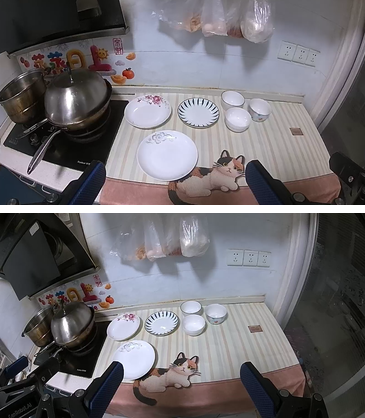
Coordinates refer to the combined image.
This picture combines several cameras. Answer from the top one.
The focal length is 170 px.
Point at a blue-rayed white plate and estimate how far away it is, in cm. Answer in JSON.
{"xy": [198, 113], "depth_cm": 75.7}
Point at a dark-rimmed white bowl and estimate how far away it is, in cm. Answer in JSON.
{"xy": [232, 99], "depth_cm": 75.0}
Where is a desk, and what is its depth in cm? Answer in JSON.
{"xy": [279, 150], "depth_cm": 59.1}
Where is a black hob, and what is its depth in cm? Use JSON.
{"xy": [69, 145], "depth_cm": 61.0}
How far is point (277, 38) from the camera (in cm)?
60.0
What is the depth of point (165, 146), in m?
0.627
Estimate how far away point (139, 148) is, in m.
0.593
